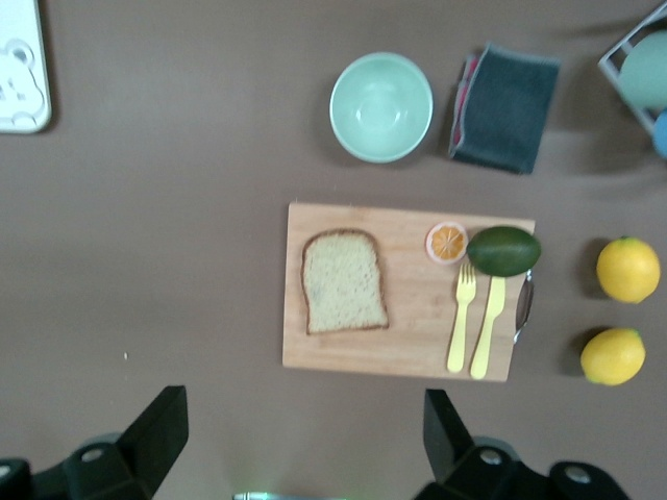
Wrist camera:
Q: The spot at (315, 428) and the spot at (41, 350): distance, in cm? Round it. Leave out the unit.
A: 43
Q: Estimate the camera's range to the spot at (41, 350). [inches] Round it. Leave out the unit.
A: 24
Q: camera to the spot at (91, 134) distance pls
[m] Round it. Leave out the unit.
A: 0.54
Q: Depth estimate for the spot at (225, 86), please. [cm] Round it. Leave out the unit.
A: 52
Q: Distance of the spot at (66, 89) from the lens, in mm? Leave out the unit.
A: 530
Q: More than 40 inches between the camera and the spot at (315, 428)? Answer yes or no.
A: No
